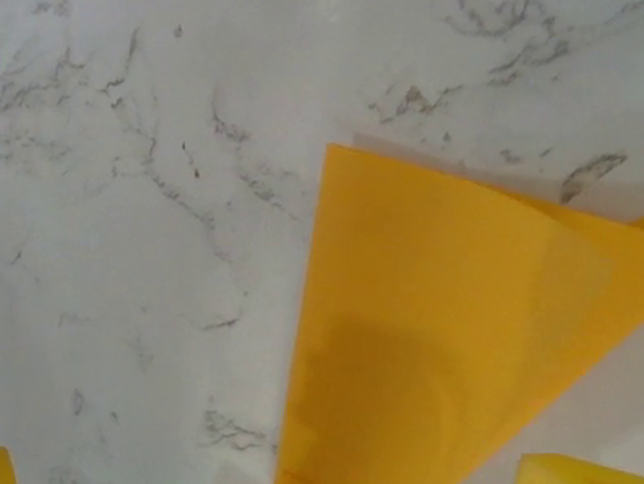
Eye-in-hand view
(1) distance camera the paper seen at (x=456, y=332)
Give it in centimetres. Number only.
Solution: 16.0
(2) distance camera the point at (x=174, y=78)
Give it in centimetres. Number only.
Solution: 20.2
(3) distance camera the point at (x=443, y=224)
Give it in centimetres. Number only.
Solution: 15.7
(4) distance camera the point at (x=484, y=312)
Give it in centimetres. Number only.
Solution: 15.5
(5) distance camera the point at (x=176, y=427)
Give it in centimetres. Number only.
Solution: 23.3
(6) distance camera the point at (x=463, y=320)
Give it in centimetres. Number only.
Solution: 15.8
